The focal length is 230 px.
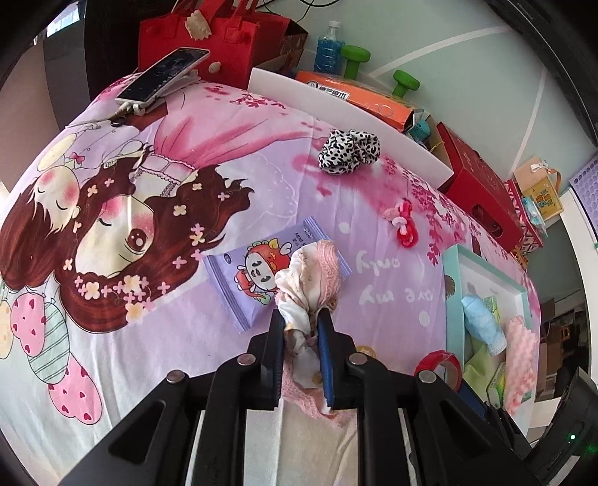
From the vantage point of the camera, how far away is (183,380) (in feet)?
0.210

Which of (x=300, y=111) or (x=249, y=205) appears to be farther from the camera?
(x=300, y=111)

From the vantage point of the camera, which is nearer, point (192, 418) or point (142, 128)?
point (192, 418)

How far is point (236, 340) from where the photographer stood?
158 millimetres

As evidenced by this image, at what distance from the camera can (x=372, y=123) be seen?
326 mm

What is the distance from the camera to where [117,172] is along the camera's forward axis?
0.173m

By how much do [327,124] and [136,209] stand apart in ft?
1.002

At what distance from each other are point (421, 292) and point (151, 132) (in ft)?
1.243

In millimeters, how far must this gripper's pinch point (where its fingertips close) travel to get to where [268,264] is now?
55

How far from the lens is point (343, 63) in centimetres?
43.5

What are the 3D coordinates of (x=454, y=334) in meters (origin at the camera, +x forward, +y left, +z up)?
(0.214, -0.184, -0.091)

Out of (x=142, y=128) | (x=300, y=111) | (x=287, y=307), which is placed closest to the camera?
(x=287, y=307)

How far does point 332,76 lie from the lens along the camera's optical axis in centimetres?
38.1

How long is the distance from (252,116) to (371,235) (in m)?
0.226

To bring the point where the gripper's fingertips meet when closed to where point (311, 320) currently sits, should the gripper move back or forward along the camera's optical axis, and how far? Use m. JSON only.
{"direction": "back", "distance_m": 0.022}

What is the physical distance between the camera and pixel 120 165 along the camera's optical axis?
177 mm

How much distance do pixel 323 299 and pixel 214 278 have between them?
3.54 inches

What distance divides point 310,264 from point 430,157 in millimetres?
370

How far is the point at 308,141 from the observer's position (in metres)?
0.283

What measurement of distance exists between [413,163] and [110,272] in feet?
1.519

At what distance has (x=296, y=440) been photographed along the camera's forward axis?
0.452 feet

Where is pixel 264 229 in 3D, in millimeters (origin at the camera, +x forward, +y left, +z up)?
(206, 30, 25)

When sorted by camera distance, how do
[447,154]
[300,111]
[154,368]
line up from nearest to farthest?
1. [154,368]
2. [300,111]
3. [447,154]

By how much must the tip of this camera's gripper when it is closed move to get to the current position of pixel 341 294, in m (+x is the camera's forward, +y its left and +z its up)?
(0.074, -0.040, 0.001)

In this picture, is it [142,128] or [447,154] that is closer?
[142,128]

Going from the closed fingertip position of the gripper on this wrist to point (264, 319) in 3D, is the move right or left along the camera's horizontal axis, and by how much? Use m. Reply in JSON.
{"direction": "left", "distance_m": 0.026}

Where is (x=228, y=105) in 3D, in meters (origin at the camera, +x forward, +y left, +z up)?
(0.271, 0.101, 0.222)
